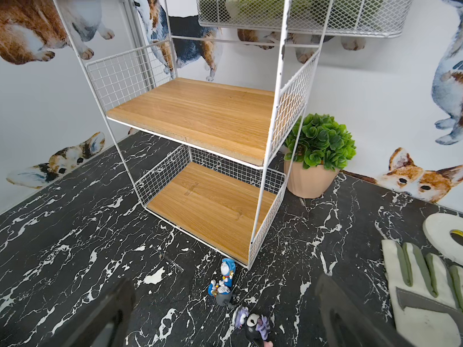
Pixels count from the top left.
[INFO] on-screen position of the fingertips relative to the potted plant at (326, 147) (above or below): below
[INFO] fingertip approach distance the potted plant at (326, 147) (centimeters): 30.5
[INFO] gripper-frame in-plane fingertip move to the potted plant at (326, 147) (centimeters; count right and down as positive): (+19.3, +3.7)
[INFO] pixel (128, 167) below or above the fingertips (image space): above
